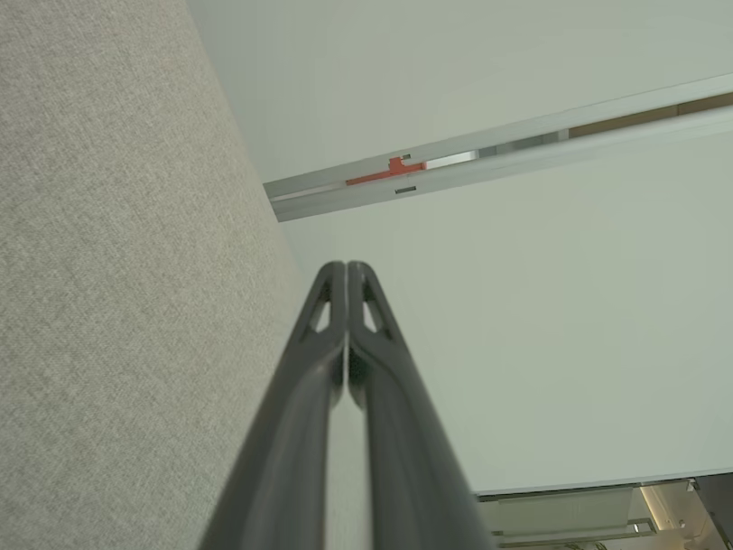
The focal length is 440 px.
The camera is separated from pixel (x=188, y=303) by 0.253 m.
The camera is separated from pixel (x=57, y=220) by 0.172 m.
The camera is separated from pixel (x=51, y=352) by 0.162 m.
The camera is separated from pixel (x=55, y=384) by 0.162 m.
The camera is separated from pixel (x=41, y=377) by 0.157 m.
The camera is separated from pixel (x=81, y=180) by 0.188 m.
